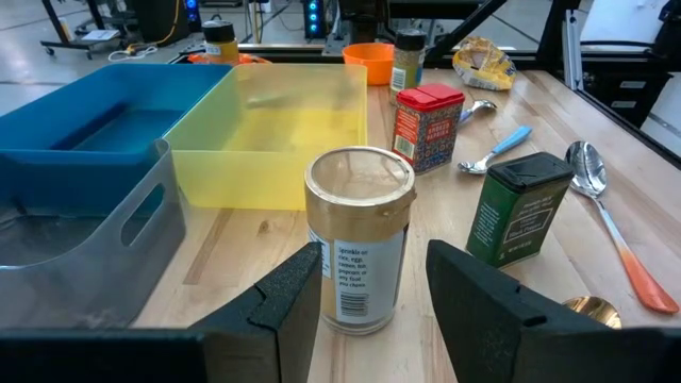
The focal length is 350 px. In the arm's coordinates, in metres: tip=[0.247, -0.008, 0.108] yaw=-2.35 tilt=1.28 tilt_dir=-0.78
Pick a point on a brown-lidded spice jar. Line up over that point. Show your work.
Brown-lidded spice jar: at (361, 239)
Going straight down, the gripper lands: below the image
Error right in the image ≈ -0.002 m
Error up in the image ≈ 0.050 m
Image right, in the arm's axes = (cos(yaw), sin(yaw)) = (cos(-2.35), sin(-2.35)) = (-0.703, -0.711)
Image up, in the arm's axes = (-sin(yaw), cos(yaw)) = (0.711, -0.703)
Move = error right · image right + error up · image up = -0.002 · (-0.703, -0.711) + 0.050 · (0.711, -0.703) = (0.037, -0.034) m
Goal = tip + move = (0.247, -0.008) + (0.037, -0.034) = (0.284, -0.042) m
Distance to move = √(0.037² + (-0.034)²) = 0.050 m
Lined up to begin with (within 0.02 m)? 0.050 ≥ 0.02, so no
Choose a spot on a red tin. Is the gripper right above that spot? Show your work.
Red tin: at (426, 128)
Going straight down, the gripper lands: below the image
Error right in the image ≈ 0.074 m
Error up in the image ≈ 0.246 m
Image right, in the arm's axes = (cos(yaw), sin(yaw)) = (cos(-2.35), sin(-2.35)) = (-0.703, -0.711)
Image up, in the arm's axes = (-sin(yaw), cos(yaw)) = (0.711, -0.703)
Move = error right · image right + error up · image up = 0.074 · (-0.703, -0.711) + 0.246 · (0.711, -0.703) = (0.123, -0.226) m
Goal = tip + move = (0.247, -0.008) + (0.123, -0.226) = (0.370, -0.234) m
Distance to move = √(0.123² + (-0.226)²) = 0.257 m
Lined up (within 0.02 m)? 0.257 ≥ 0.02, so no
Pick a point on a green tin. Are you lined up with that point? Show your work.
Green tin: at (518, 207)
Going straight down, the gripper lands: below the image
Error right in the image ≈ 0.110 m
Error up in the image ≈ 0.108 m
Image right, in the arm's axes = (cos(yaw), sin(yaw)) = (cos(-2.35), sin(-2.35)) = (-0.703, -0.711)
Image up, in the arm's axes = (-sin(yaw), cos(yaw)) = (0.711, -0.703)
Move = error right · image right + error up · image up = 0.110 · (-0.703, -0.711) + 0.108 · (0.711, -0.703) = (-0.001, -0.154) m
Goal = tip + move = (0.247, -0.008) + (-0.001, -0.154) = (0.246, -0.162) m
Distance to move = √((-0.001)² + (-0.154)²) = 0.154 m
Lined up (within 0.02 m)? 0.154 ≥ 0.02, so no
